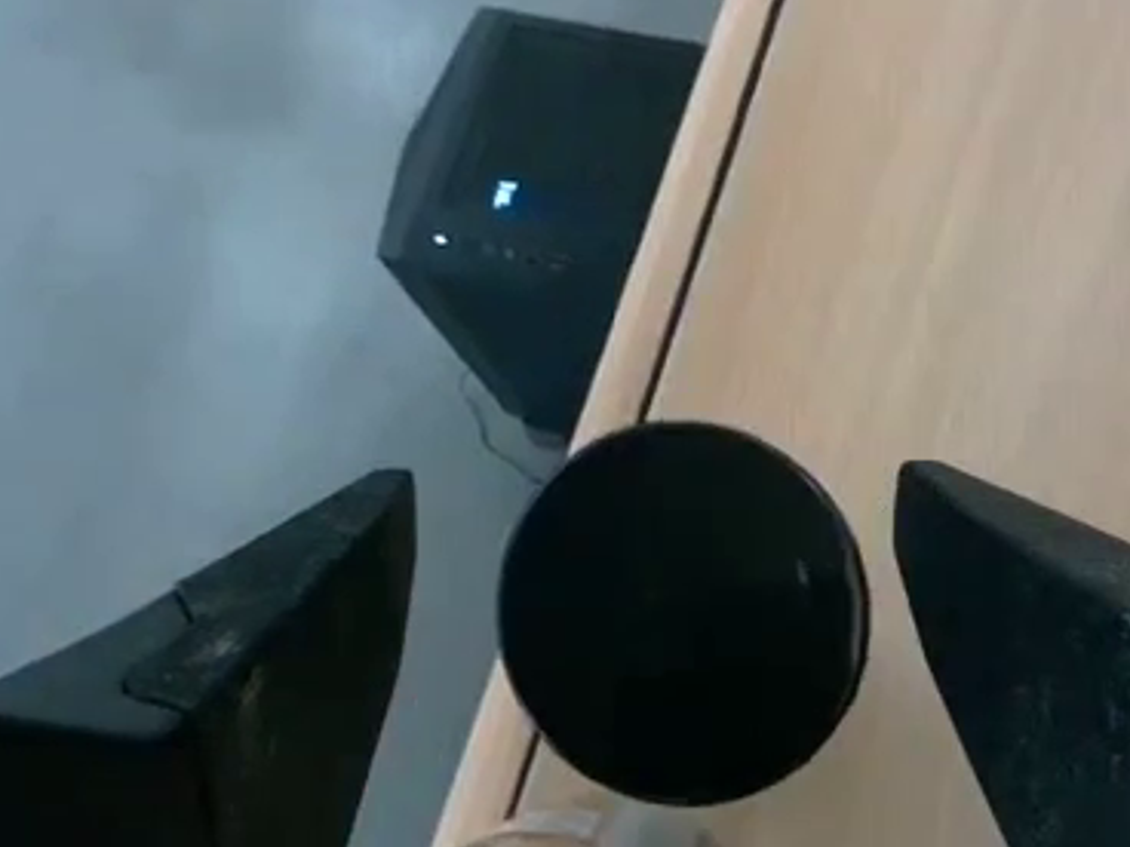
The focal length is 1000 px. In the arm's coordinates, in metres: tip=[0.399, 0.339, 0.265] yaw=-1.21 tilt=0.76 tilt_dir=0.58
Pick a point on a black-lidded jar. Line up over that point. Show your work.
Black-lidded jar: pixel (680, 609)
Spot straight below the gripper: (674, 524)
Offset right in the picture ≈ 0.001 m
Offset up in the picture ≈ -0.010 m
Picture right, in the arm's axes = (cos(yaw), sin(yaw)) = (cos(-1.21), sin(-1.21)) = (0.353, -0.936)
Picture up, in the arm's axes = (-sin(yaw), cos(yaw)) = (0.936, 0.353)
Move = offset right × picture right + offset up × picture up = 0.001 × (0.353, -0.936) + (-0.010) × (0.936, 0.353) = (-0.009, -0.004) m
Goal = tip + move = (0.399, 0.339) + (-0.009, -0.004) = (0.390, 0.335) m
Distance to move = √((-0.009)² + (-0.004)²) = 0.010 m
Lined up already (within 0.02 m)? 0.010 < 0.02, so yes
